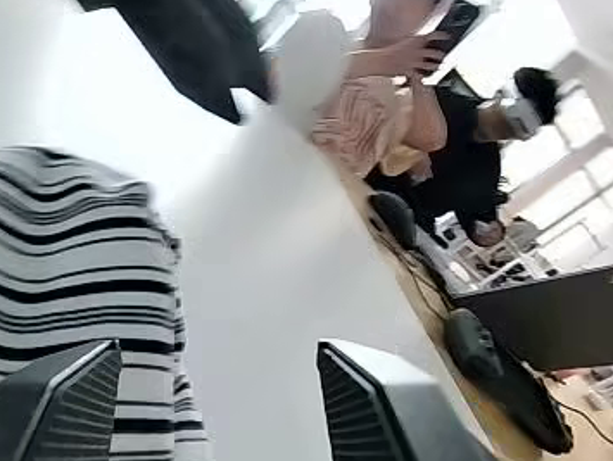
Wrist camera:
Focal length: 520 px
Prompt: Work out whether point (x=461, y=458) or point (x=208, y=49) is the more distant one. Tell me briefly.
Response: It's point (x=208, y=49).

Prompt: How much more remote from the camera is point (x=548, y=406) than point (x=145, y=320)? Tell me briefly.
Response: Roughly 45.4 cm.

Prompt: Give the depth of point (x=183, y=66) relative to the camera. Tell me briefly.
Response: Roughly 22.4 cm.

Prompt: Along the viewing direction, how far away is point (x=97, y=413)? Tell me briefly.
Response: Approximately 8.3 cm.

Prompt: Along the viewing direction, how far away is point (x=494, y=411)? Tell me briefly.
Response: 55.9 cm from the camera.

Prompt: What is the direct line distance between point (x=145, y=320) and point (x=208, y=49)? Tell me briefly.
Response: About 11.6 cm apart.

